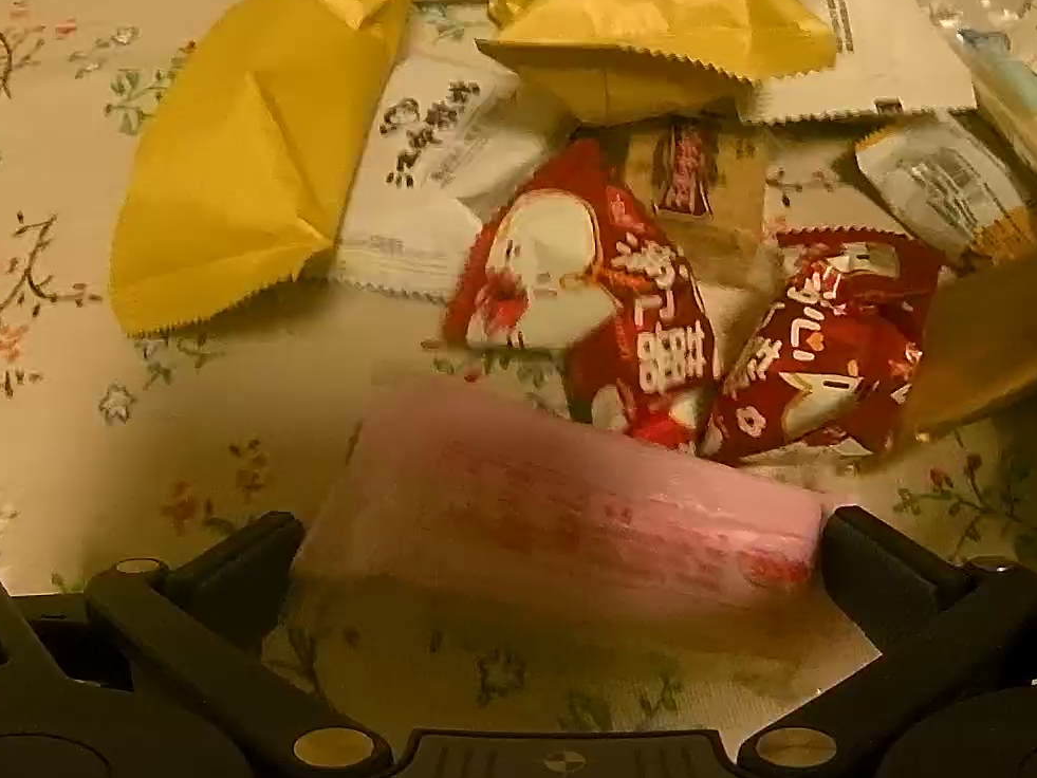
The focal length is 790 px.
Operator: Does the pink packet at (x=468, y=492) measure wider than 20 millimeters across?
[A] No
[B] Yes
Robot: B
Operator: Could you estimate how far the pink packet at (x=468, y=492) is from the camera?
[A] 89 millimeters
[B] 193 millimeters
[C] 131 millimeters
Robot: C
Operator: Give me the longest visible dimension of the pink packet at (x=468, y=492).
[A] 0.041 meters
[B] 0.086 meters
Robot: B
